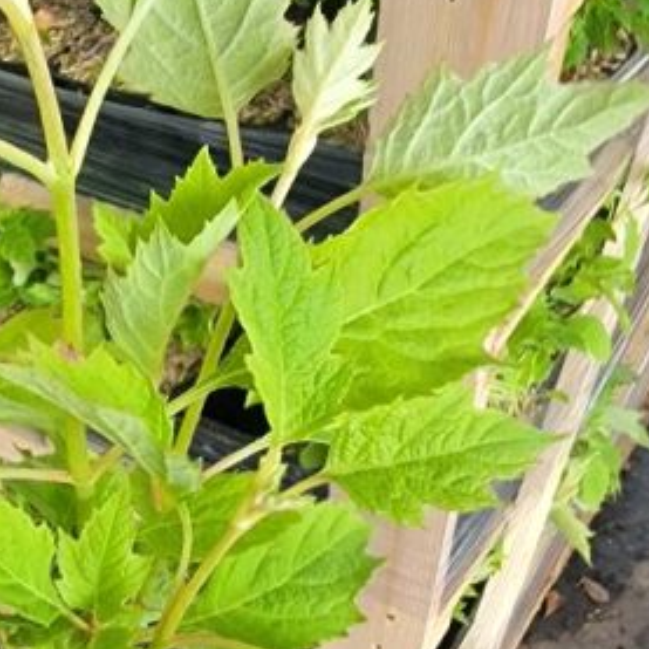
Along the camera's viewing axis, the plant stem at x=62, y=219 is 0.46 m out.
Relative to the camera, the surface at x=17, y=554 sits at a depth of 0.49 m.
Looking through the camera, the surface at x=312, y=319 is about 0.46 m away.
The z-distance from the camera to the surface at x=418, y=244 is 0.47 m.
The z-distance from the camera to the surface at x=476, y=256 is 0.47 m.
